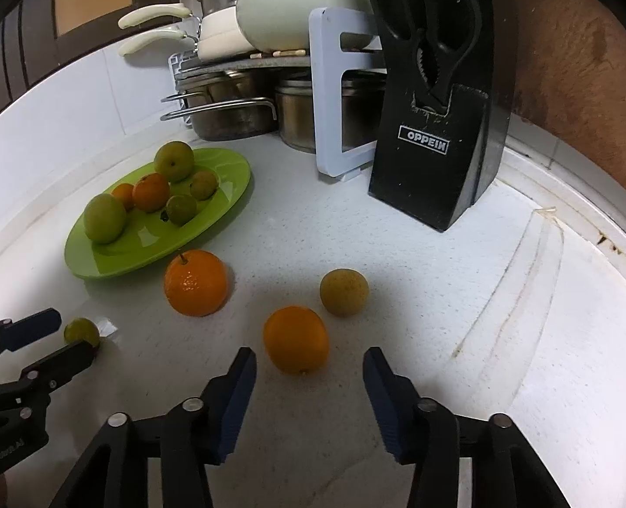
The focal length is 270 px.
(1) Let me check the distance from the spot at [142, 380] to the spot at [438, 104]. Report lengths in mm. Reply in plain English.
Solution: Straight-line distance, the spot at [142, 380] to the spot at [438, 104]: 267 millimeters.
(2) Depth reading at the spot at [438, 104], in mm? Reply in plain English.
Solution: The depth of the spot at [438, 104] is 156 millimeters.
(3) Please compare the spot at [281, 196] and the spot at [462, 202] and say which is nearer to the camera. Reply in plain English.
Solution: Measured from the camera, the closer of the spot at [281, 196] and the spot at [462, 202] is the spot at [462, 202].
